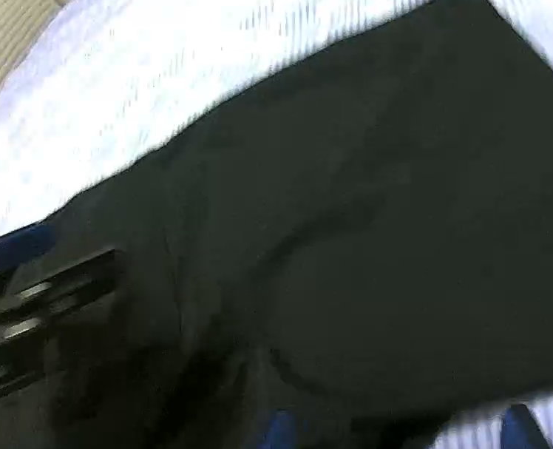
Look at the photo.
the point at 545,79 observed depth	222 mm
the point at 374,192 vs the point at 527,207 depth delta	48 mm
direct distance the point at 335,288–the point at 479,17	214 mm
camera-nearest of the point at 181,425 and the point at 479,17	The point at 181,425
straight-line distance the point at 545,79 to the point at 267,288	197 mm
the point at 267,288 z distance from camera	233 mm
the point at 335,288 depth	214 mm
